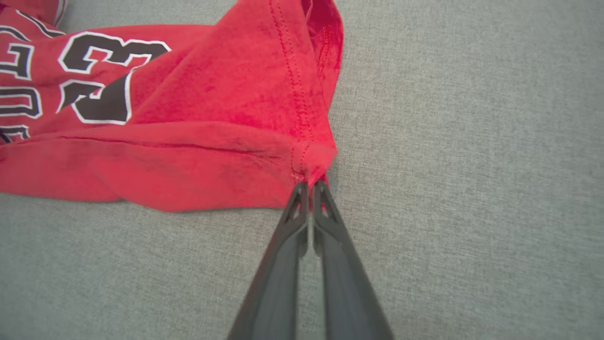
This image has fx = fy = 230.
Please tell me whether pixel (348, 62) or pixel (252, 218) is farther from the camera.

pixel (348, 62)

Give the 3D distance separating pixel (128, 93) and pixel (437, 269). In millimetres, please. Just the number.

220

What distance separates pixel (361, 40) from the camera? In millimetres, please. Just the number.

181

